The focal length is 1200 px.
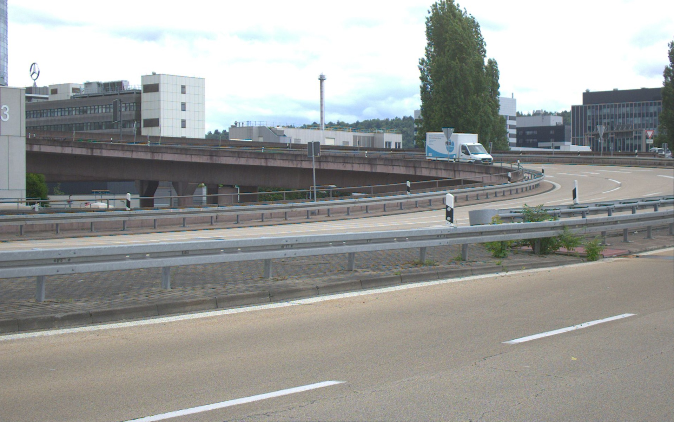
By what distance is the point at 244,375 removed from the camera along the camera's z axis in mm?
9895

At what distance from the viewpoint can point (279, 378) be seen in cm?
970

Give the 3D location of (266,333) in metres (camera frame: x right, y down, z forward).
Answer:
(-0.72, 1.32, 12.59)

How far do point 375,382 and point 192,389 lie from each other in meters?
1.50

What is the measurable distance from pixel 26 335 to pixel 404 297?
586 cm

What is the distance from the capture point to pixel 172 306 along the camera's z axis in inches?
560

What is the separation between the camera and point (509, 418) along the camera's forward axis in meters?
8.19

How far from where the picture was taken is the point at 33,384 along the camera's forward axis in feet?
30.1

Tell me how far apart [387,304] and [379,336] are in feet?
9.63

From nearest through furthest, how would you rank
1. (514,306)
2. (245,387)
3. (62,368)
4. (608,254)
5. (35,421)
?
(35,421) < (245,387) < (62,368) < (514,306) < (608,254)

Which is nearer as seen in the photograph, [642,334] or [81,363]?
[81,363]

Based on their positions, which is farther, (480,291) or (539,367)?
(480,291)

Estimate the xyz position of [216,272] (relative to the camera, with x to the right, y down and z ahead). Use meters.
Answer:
(-1.78, 0.98, 18.15)

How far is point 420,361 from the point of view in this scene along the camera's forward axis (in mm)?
10784

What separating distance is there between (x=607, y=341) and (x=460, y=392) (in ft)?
11.4

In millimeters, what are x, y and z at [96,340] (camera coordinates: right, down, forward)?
(-2338, 1300, 11820)

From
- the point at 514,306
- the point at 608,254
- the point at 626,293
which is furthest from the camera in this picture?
the point at 608,254

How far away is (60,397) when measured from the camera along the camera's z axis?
340 inches

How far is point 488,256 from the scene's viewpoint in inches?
874

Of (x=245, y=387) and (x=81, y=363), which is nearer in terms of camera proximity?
(x=245, y=387)

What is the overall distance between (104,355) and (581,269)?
11946 mm

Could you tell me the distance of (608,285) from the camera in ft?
59.0

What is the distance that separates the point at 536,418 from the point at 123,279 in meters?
9.69
